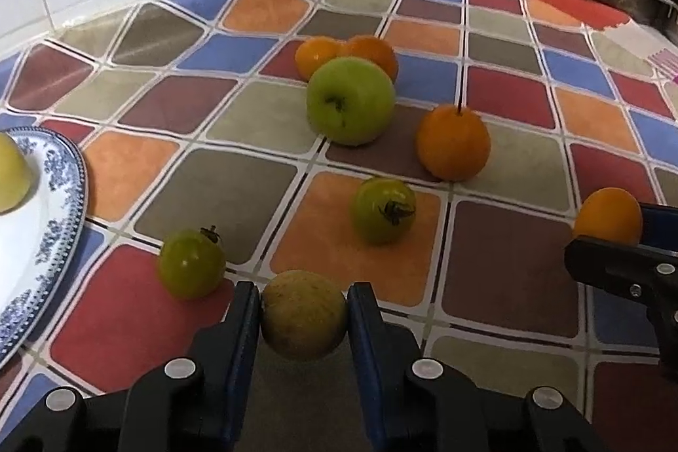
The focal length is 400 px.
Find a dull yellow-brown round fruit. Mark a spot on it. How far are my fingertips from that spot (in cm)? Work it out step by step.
Where the fingertips would meet: at (301, 296), depth ≈ 13.1 cm
Dull yellow-brown round fruit: at (304, 321), depth ≈ 10.5 cm
Ahead = object depth − fingertip depth = 10.5 − 13.1 = -2.6 cm
Right of the fingertips ≈ 0.1 cm
Down from the fingertips ≈ 0.0 cm
Straight-line distance = √(ahead² + right² + down²) = √((-2.6)² + 0.1² + 0.0²) = 2.6 cm
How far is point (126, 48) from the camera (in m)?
0.327
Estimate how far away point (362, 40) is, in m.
0.244
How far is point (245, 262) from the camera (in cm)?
17.7
